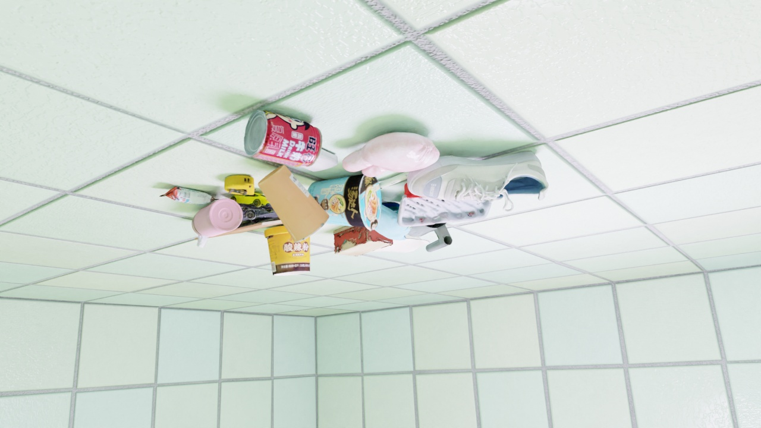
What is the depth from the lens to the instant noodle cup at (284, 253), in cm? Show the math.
Edges: (281, 225), (281, 274)
Real size across the line of sight ≈ 12.3 cm
Apparent size = 274 − 225 = 49 px
Focal length ≈ 550 px
Distance = focal length × real size ÷ apparent size = 550 × 12.3 ÷ 49 = 138.1 cm
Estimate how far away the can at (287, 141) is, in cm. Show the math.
Edges: (245, 128), (321, 148)
Real size across the line of sight ≈ 11.1 cm
Apparent size = √((321 − 245)² + (148 − 128)²) = 79 px
Distance = focal length × real size ÷ apparent size = 550 × 11.1 ÷ 79 = 77.3 cm
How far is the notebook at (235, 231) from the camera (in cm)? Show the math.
Edges: (197, 238), (281, 221)
Real size across the line of sight ≈ 19.8 cm
Apparent size = √((281 − 197)² + (238 − 221)²) = 86 px
Distance = focal length × real size ÷ apparent size = 550 × 19.8 ÷ 86 = 126.6 cm
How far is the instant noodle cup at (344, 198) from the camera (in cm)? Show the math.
Edges: (308, 190), (380, 190)
Real size across the line of sight ≈ 13.6 cm
Apparent size = 380 − 308 = 72 px
Distance = focal length × real size ÷ apparent size = 550 × 13.6 ÷ 72 = 103.9 cm
